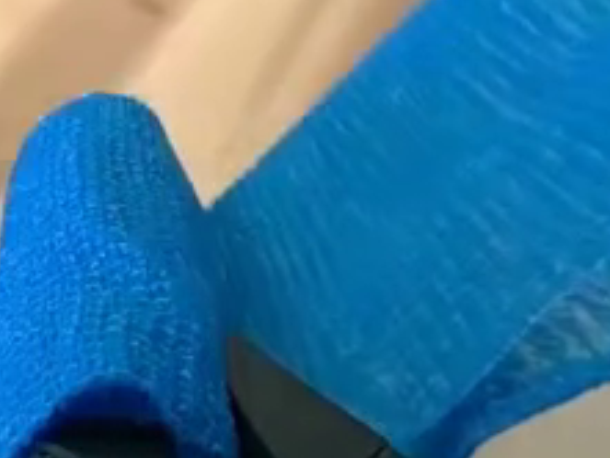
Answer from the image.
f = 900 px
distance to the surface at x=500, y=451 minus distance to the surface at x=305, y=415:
131 mm.
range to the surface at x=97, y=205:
102 mm.
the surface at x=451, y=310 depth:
130 mm.
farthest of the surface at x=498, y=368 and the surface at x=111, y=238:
The surface at x=498, y=368.
